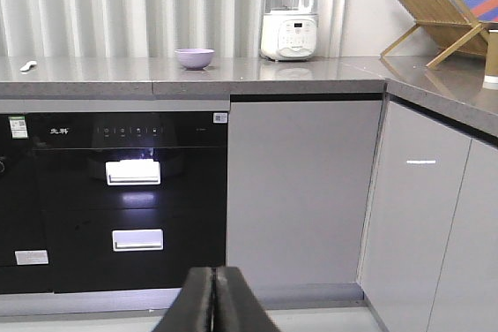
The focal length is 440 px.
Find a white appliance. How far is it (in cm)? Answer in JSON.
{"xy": [289, 29], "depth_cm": 162.1}
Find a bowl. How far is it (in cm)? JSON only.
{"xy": [195, 58], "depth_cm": 146.0}
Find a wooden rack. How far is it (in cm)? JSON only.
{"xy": [442, 13], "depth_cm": 149.8}
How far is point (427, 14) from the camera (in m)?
1.611
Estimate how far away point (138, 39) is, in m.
1.778
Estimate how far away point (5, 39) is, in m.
1.742
